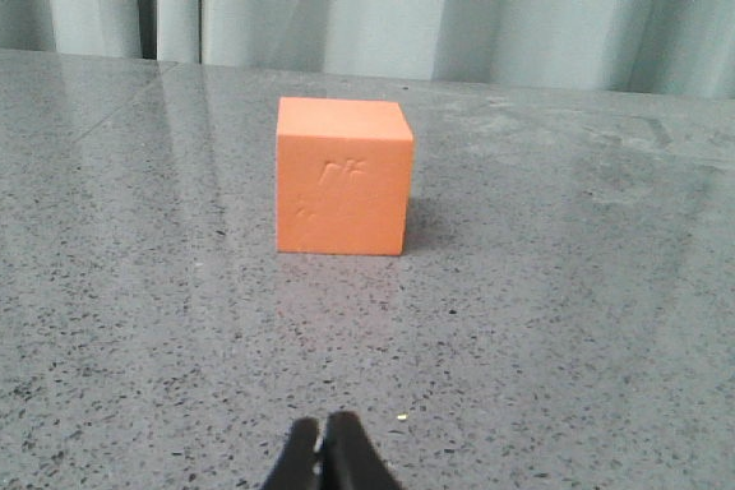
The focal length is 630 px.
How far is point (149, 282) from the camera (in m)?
0.280
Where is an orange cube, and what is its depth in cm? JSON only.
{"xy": [342, 176], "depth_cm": 28.5}
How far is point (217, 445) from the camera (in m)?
0.200
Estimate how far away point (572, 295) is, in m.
0.287
